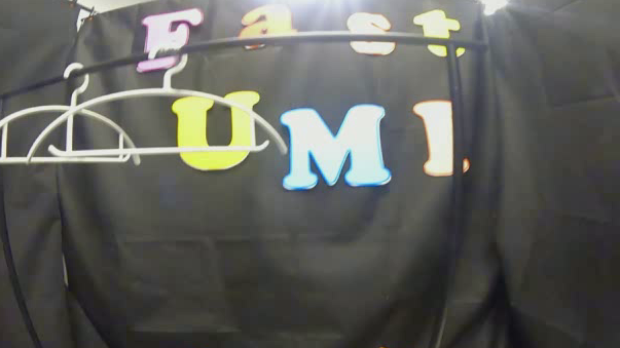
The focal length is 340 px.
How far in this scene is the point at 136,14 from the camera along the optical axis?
1136mm

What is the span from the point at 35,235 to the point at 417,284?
129.5 cm

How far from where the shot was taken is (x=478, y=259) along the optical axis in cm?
100.7

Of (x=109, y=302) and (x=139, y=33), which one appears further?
(x=139, y=33)

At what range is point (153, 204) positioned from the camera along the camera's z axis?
99.6 centimetres

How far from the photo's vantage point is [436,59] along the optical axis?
1.106 meters

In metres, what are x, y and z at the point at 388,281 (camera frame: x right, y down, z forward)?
(0.254, 0.385, 0.978)

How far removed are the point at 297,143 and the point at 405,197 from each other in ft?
1.321

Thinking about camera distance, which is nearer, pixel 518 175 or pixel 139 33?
pixel 518 175

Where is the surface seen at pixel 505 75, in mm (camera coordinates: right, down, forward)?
(710, -427, 1004)

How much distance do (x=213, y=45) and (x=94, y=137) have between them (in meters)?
0.904

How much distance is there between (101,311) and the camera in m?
0.911

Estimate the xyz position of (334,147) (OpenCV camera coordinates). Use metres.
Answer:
(0.080, -0.099, 1.065)

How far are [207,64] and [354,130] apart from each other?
606mm

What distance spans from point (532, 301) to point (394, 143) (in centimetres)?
72.9

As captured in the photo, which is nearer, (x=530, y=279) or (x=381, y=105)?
(x=530, y=279)

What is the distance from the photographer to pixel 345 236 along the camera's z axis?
1002mm

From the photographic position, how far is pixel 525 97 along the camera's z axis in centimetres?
90.0

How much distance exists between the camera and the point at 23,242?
0.726 meters

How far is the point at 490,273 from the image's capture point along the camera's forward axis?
0.994 meters

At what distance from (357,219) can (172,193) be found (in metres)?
0.604
